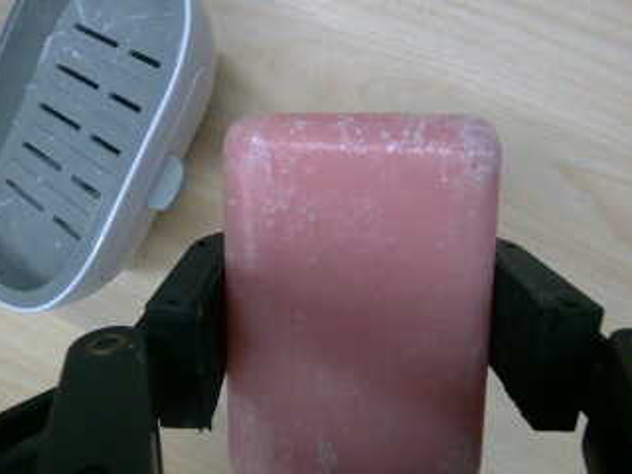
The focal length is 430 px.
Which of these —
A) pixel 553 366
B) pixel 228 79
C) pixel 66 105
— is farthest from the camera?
pixel 228 79

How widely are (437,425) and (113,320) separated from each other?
0.532ft

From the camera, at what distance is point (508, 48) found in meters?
0.169

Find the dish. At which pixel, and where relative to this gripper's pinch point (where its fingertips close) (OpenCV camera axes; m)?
(74,139), offset (-0.097, -0.042, 0.044)

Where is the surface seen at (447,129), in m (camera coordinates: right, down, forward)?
(0.022, -0.018, 0.073)

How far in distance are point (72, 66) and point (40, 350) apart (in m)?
0.130

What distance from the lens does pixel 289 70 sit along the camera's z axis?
179 millimetres

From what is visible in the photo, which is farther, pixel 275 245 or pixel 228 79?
pixel 228 79

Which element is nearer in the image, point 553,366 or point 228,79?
point 553,366

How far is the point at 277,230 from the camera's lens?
7.7 centimetres

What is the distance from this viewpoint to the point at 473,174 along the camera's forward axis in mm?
73

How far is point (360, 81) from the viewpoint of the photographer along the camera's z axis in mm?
176

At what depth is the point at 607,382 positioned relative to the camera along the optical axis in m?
0.065

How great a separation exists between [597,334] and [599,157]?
127mm

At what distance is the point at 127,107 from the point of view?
14.9 centimetres

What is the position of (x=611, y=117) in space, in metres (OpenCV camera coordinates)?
(0.115, -0.046, 0.166)

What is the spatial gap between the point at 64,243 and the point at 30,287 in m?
0.018

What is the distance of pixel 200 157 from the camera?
7.29 inches
